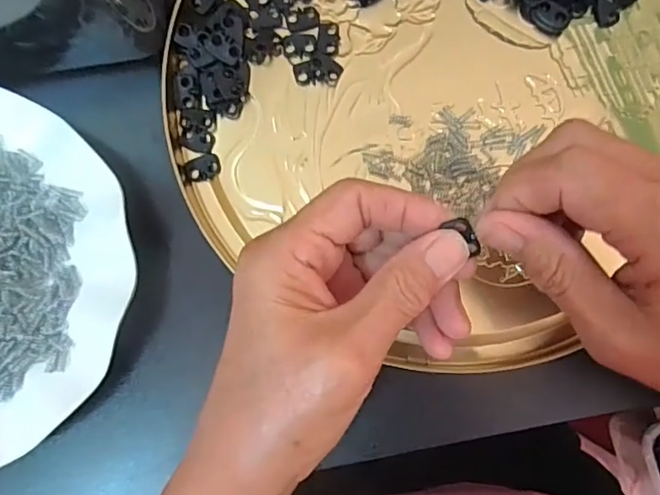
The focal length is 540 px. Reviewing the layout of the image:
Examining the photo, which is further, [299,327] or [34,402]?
[34,402]

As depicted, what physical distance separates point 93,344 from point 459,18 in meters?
0.251

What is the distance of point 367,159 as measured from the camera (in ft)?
0.937

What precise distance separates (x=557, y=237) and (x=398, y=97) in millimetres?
138

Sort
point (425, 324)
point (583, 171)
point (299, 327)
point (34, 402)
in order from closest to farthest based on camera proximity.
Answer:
point (583, 171), point (299, 327), point (425, 324), point (34, 402)

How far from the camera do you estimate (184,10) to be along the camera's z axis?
0.294 meters

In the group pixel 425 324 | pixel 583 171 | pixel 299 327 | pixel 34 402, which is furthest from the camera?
pixel 34 402

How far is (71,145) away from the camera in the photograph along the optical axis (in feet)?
0.910

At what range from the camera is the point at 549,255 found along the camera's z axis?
181mm

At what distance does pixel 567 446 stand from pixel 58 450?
0.398 metres

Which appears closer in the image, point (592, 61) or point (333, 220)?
point (333, 220)

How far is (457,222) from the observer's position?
0.200 meters

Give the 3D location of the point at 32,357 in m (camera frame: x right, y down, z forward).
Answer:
(-0.138, 0.051, 0.277)

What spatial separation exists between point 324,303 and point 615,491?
409mm

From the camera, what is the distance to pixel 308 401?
18.3 cm

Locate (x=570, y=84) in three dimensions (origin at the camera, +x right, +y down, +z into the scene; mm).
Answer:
(133, -90, 280)

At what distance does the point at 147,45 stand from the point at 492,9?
188 mm

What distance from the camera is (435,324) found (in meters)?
0.213

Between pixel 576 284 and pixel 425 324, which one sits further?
pixel 425 324

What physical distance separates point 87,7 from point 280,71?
3.72 inches

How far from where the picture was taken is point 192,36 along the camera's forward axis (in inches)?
11.51

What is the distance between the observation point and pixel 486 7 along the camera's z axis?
29.1cm

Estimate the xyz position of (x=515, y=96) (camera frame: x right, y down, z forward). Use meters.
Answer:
(0.102, -0.083, 0.282)
